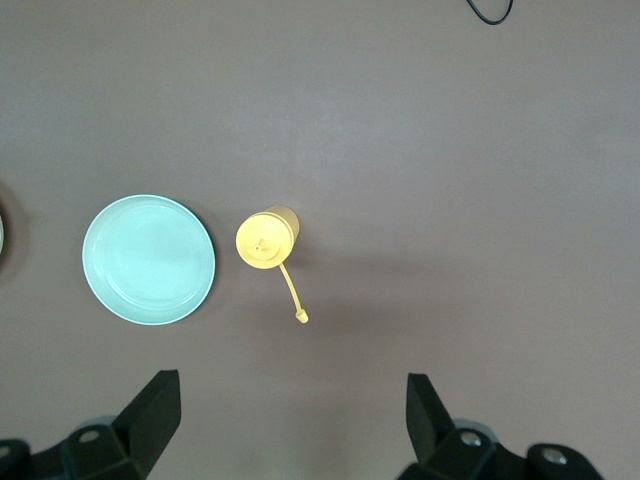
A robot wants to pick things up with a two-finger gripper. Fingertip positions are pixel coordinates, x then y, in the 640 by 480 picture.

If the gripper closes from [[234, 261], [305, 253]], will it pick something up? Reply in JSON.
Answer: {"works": true}

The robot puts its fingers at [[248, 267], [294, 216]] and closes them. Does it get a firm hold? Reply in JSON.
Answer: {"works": true}

